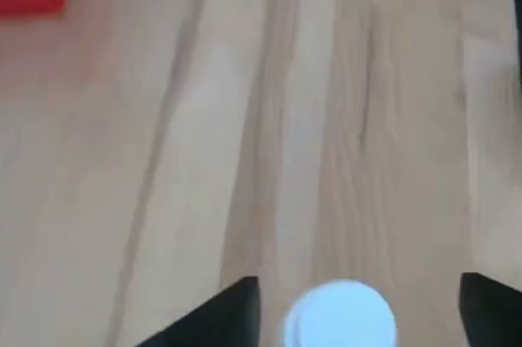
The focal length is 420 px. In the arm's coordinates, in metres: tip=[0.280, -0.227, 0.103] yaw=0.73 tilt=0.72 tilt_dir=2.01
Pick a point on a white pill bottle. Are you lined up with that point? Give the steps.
White pill bottle: at (341, 336)
Where the gripper would land, going straight down: (312, 308)
Offset right in the image ≈ 0.011 m
Offset up in the image ≈ -0.010 m
Image right, in the arm's axes = (cos(yaw), sin(yaw)) = (cos(0.73), sin(0.73)) = (0.745, 0.667)
Image up, in the arm's axes = (-sin(yaw), cos(yaw)) = (-0.667, 0.745)
Move = offset right · image right + offset up · image up = 0.011 · (0.745, 0.667) + (-0.010) · (-0.667, 0.745) = (0.015, 0.000) m
Goal = tip + move = (0.280, -0.227) + (0.015, 0.000) = (0.295, -0.227) m
Length of the move = √(0.015² + 0.000²) = 0.015 m
Lined up (within 0.02 m)? 0.015 < 0.02, so yes
